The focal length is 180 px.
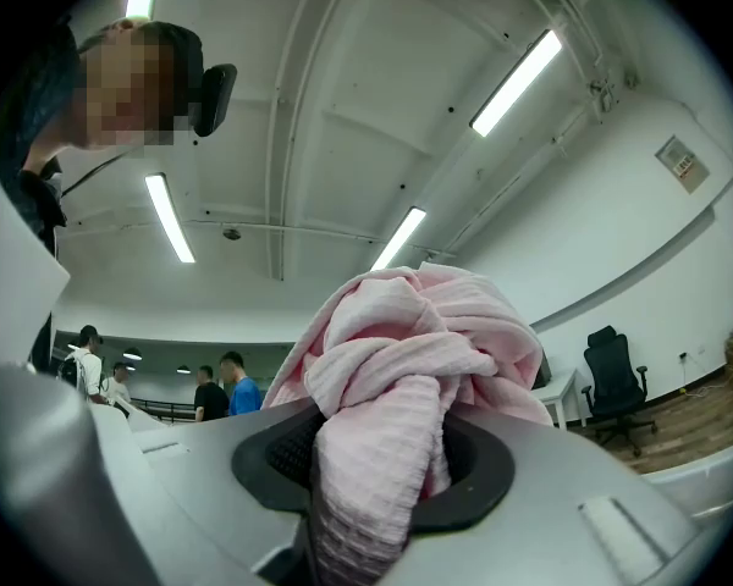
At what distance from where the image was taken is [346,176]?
2.019 meters

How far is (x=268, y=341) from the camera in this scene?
2.765 m

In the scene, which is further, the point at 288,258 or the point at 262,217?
the point at 288,258

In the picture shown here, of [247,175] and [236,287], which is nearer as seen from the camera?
[247,175]

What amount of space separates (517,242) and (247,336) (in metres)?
4.257

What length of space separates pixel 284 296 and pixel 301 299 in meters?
0.322

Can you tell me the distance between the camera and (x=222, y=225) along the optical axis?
1.660 meters

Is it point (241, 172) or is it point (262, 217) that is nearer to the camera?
point (241, 172)

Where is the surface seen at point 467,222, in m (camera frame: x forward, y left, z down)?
(2.329, -1.410, -1.007)

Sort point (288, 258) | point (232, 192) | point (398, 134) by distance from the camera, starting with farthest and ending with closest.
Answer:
point (288, 258)
point (232, 192)
point (398, 134)

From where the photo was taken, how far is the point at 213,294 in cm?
271.3

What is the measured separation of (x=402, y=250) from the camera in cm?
321.3

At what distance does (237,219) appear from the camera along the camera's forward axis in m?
2.275

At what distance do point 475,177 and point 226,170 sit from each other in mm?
3067

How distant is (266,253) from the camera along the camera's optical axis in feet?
8.989

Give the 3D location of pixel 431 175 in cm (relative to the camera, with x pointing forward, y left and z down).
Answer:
(184.2, -72.8, -134.8)

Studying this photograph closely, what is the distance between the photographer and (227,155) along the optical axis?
1544mm

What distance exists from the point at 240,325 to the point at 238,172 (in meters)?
2.245

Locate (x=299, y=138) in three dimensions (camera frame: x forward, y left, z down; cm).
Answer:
(143.5, 64.0, -147.6)

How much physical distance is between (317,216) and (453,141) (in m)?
1.916

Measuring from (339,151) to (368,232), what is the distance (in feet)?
4.208

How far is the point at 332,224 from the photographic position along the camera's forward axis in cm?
261.5

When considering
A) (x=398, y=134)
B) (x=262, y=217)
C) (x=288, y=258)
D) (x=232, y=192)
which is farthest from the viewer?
(x=288, y=258)
